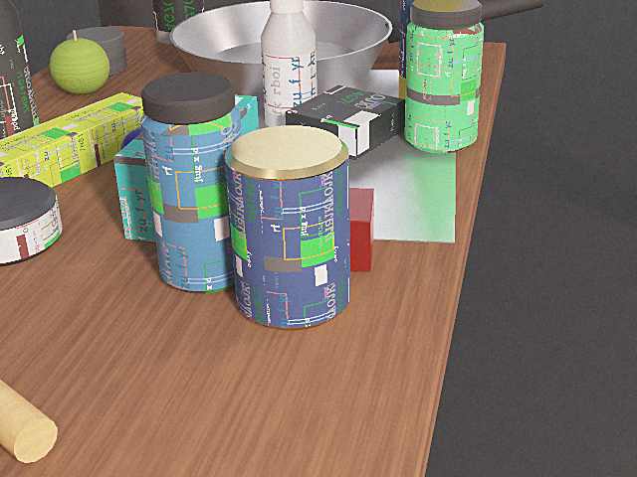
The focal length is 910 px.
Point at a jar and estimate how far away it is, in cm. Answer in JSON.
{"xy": [190, 177], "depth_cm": 55.6}
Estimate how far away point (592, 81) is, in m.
3.306
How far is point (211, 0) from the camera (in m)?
1.949
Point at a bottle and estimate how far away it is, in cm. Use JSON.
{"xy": [287, 60], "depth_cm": 81.3}
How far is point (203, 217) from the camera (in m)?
0.570
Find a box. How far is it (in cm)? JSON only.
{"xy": [352, 117], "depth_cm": 78.9}
